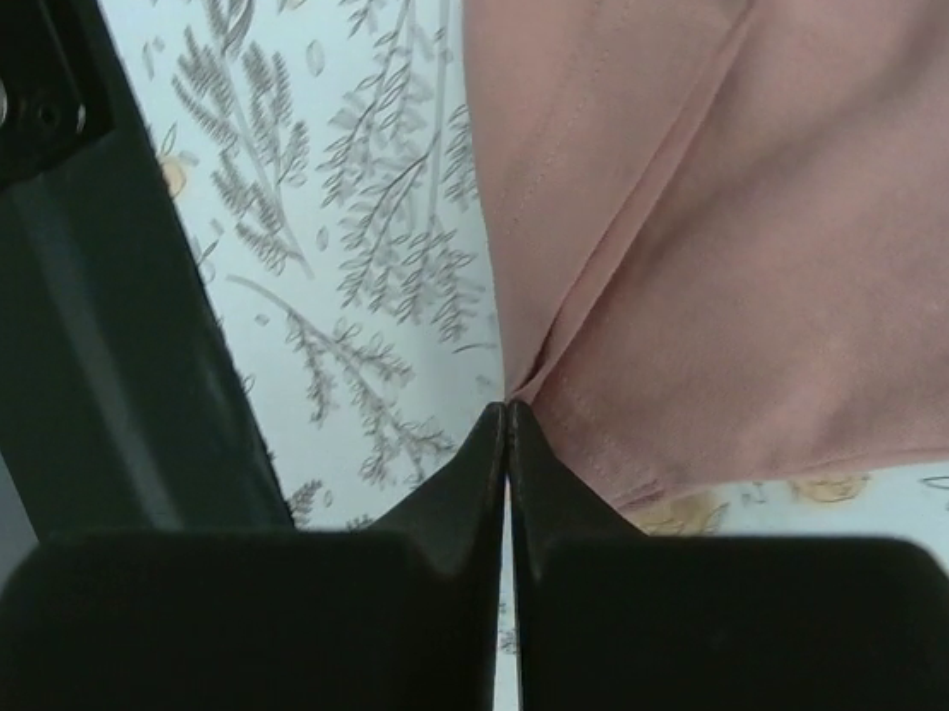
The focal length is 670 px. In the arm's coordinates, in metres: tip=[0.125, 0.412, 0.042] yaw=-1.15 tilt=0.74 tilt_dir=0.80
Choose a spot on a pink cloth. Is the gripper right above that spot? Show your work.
Pink cloth: at (770, 134)
Where the gripper would land: (526, 399)
Offset right in the picture ≈ 0.052 m
Offset up in the picture ≈ 0.061 m
Picture right, in the arm's axes = (cos(yaw), sin(yaw)) = (cos(-1.15), sin(-1.15)) = (0.408, -0.913)
Picture up, in the arm's axes = (-sin(yaw), cos(yaw)) = (0.913, 0.408)
Move = offset right × picture right + offset up × picture up = 0.052 × (0.408, -0.913) + 0.061 × (0.913, 0.408) = (0.077, -0.023) m
New position = tip + move = (0.125, 0.412) + (0.077, -0.023) = (0.202, 0.389) m
Length of the move = √(0.077² + (-0.023)²) = 0.080 m
Lined up (within 0.02 m)? 0.080 ≥ 0.02, so no
